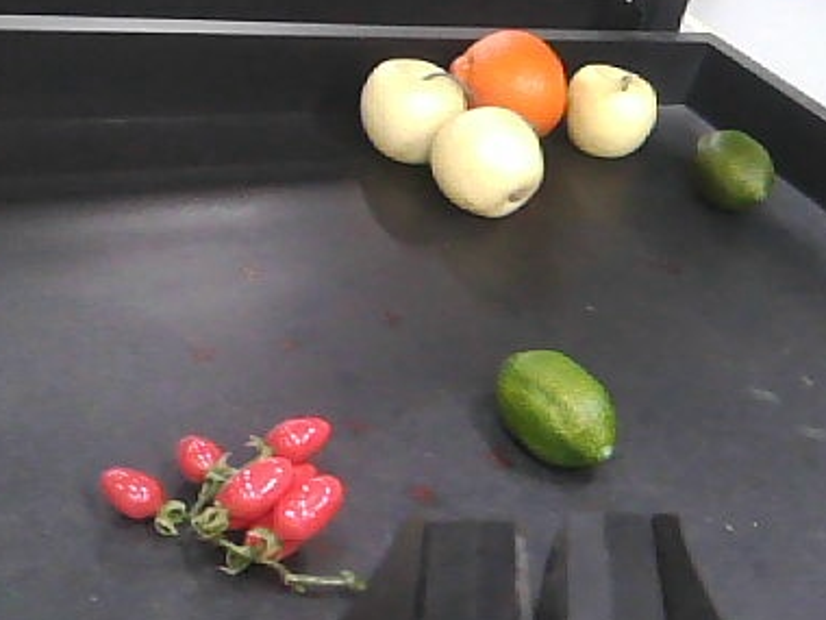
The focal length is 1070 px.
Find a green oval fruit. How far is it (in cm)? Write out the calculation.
Pixel: (555, 407)
Endpoints: (498, 408), (614, 408)
Apparent span = 614 - 498 = 116 px
Physical span ≈ 6.5 cm
Distance from the camera = focal length × physical span / apparent span = 1070 × 6.5 / 116 = 60.0 cm
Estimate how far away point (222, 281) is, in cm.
67.1
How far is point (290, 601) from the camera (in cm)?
48.5
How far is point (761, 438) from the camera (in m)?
0.673
